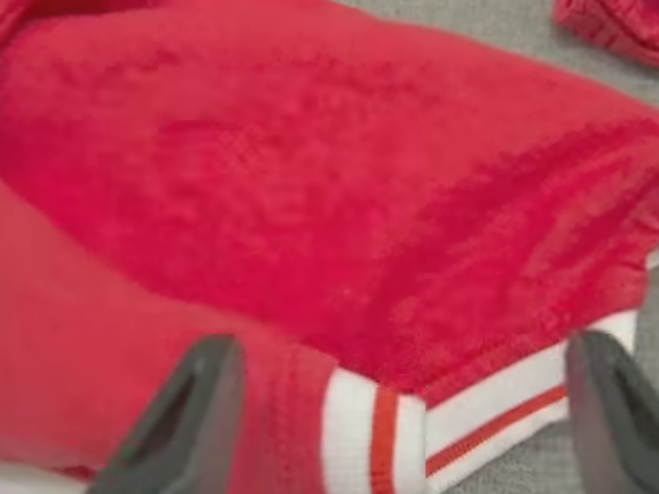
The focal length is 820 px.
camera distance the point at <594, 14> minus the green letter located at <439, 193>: Not in this picture
the point at <94, 25> camera depth: 21.3 cm
striped cuff position in the image: <457, 428>
